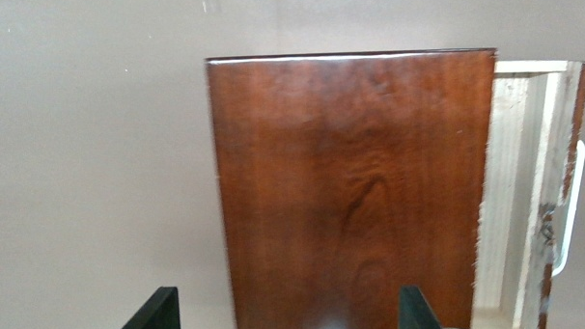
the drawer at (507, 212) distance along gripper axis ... 276 millimetres
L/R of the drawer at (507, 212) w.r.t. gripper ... Right
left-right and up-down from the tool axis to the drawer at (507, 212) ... Right by 241 millimetres and down by 25 millimetres
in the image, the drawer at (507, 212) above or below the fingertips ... Above
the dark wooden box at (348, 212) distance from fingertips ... 208 millimetres
